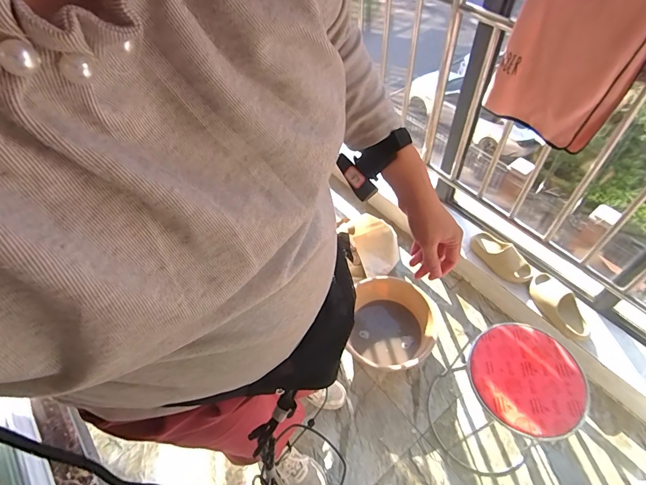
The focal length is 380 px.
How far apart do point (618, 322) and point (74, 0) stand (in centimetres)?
161.9

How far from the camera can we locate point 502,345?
3.180 ft

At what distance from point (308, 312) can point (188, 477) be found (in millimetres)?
1149

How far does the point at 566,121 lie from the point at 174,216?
3.658 ft

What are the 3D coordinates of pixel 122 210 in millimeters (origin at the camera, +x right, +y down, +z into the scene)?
(-95, -15, 181)

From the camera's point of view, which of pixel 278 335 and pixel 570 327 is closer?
pixel 278 335

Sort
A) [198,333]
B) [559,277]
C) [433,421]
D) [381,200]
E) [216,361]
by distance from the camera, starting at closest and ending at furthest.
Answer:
[198,333] → [216,361] → [433,421] → [559,277] → [381,200]

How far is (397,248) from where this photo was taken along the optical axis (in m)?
1.664

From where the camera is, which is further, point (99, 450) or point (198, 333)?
point (99, 450)

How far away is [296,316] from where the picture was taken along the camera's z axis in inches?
14.02

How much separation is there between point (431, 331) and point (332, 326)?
96.4 cm

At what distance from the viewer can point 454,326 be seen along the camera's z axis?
144.8 cm

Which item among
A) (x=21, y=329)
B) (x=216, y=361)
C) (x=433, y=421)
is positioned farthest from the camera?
(x=433, y=421)

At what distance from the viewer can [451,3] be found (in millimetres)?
1114

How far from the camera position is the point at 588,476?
1.099 meters

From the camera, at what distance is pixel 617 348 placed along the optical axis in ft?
4.012

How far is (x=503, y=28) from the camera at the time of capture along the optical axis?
1036 mm

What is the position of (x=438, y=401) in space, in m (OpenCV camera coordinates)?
(0.399, 0.549, 1.284)

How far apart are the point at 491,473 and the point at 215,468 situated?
86.4 cm

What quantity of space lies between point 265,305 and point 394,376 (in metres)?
1.159

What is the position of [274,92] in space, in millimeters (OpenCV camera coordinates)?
(-28, -88, 220)

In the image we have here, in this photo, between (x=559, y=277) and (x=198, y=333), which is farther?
(x=559, y=277)

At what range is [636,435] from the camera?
114.0cm
